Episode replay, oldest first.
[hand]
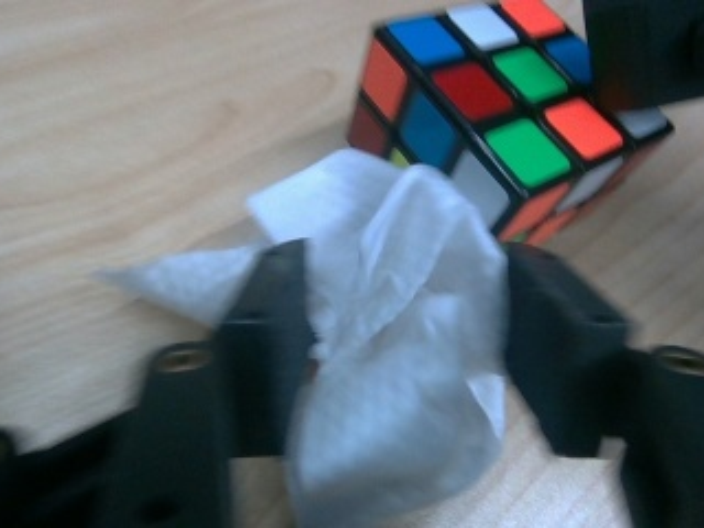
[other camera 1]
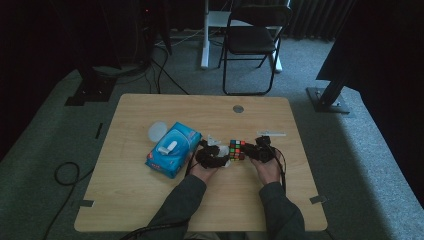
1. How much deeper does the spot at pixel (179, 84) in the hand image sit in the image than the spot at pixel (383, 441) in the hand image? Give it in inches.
approximately 3.4 inches
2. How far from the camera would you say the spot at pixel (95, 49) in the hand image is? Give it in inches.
approximately 6.6 inches
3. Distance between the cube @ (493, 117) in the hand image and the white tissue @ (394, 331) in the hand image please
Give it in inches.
approximately 2.1 inches
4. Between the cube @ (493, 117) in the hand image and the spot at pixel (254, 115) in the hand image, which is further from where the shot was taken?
the spot at pixel (254, 115) in the hand image
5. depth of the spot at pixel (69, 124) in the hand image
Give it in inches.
approximately 5.9 inches
